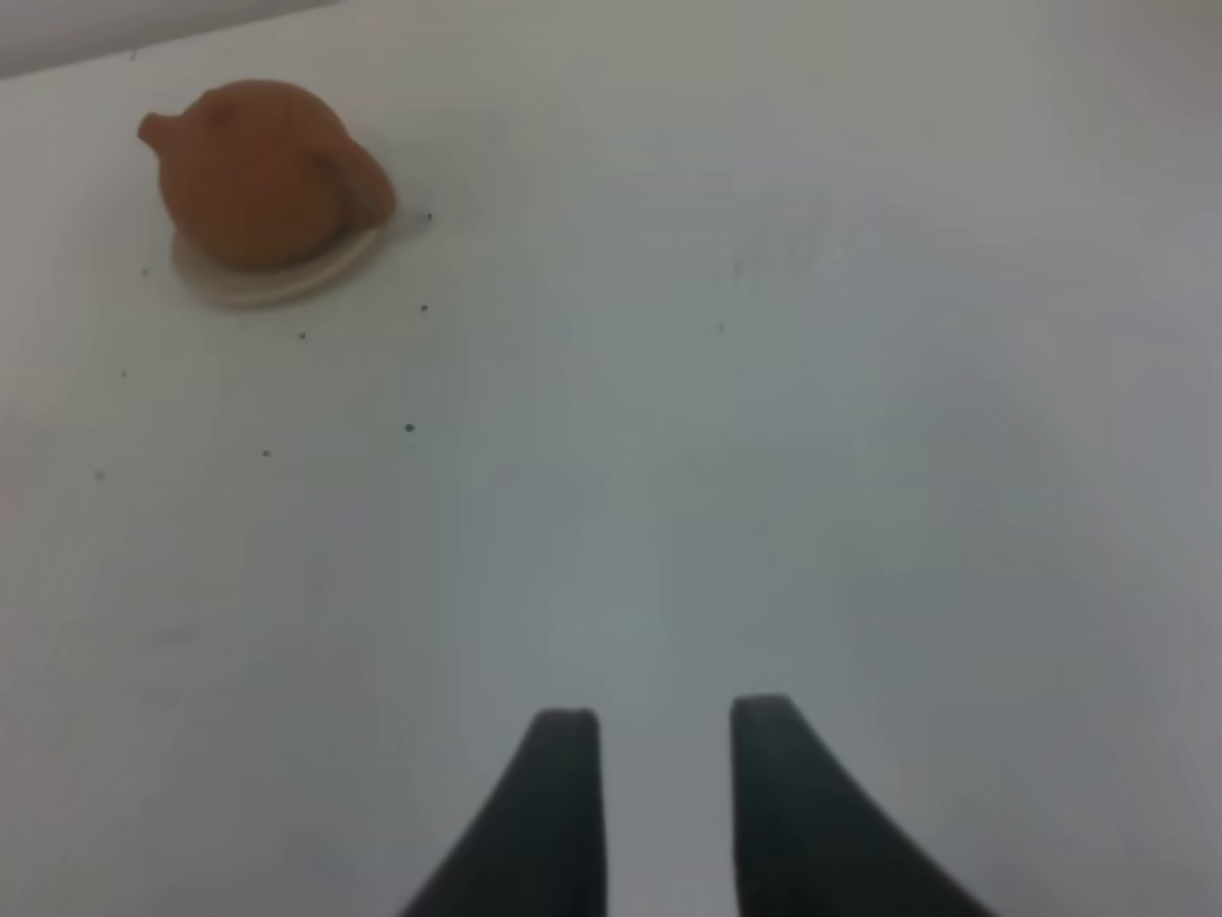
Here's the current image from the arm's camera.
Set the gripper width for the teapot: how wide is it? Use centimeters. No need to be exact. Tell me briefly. Probably around 9 cm.
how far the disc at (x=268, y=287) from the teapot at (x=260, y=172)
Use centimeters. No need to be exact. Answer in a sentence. They're about 6 cm apart.
